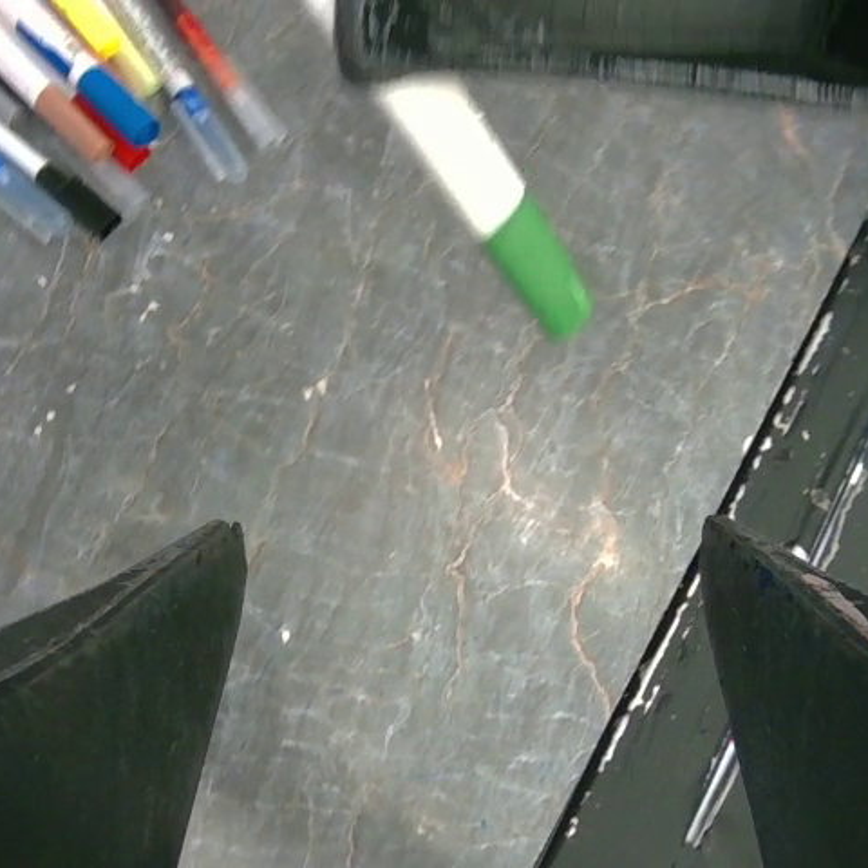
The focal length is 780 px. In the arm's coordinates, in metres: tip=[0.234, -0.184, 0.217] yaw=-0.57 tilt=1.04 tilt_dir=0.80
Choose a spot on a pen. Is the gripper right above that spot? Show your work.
Pen: pixel (0, 181)
Where the gripper would land: (324, 533)
Error right in the picture ≈ -0.131 m
Error up in the picture ≈ 0.140 m
Picture right, in the arm's axes = (cos(yaw), sin(yaw)) = (cos(-0.57), sin(-0.57)) = (0.842, -0.540)
Picture up, in the arm's axes = (-sin(yaw), cos(yaw)) = (0.540, 0.842)
Move = error right × picture right + error up × picture up = -0.131 × (0.842, -0.540) + 0.140 × (0.540, 0.842) = (-0.035, 0.189) m
Target = tip + move = (0.234, -0.184) + (-0.035, 0.189) = (0.199, 0.005) m
Length of the move = √((-0.035)² + 0.189²) = 0.192 m
Lined up (within 0.02 m)? 0.192 ≥ 0.02, so no
